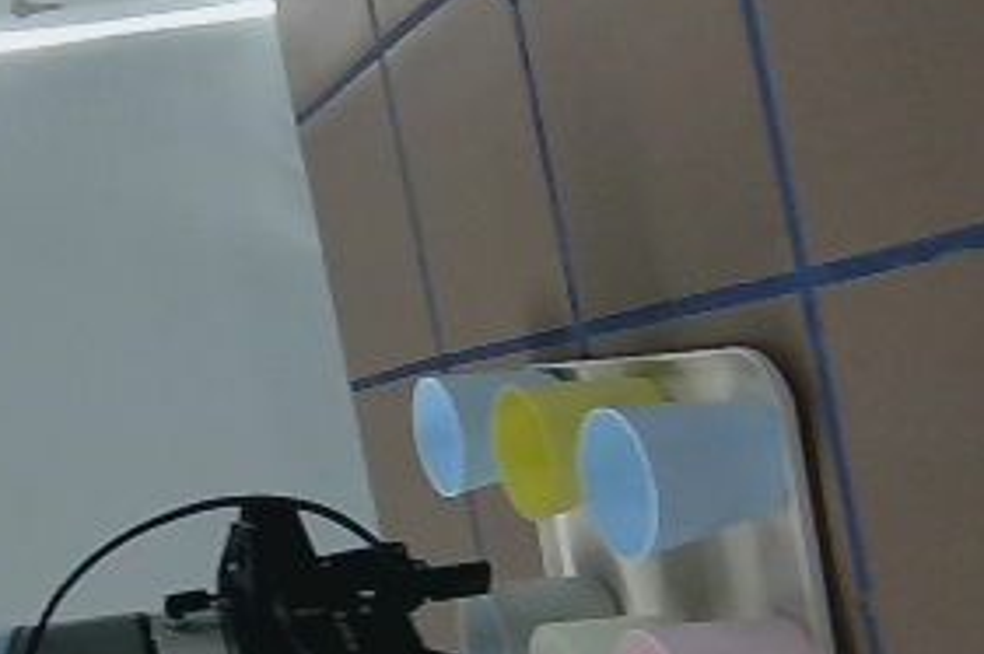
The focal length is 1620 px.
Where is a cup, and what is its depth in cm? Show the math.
Position in the image: (674, 470)
Edge pixels: (586, 489), (787, 462)
Apparent span = √((787 - 586)² + (489 - 462)²) = 203 px
Physical span ≈ 9.7 cm
Depth = focal length · physical span / apparent span = 1620 · 9.7 / 203 = 77.4 cm
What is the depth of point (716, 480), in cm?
77.7
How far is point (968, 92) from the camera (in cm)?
62.5
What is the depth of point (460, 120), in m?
1.099
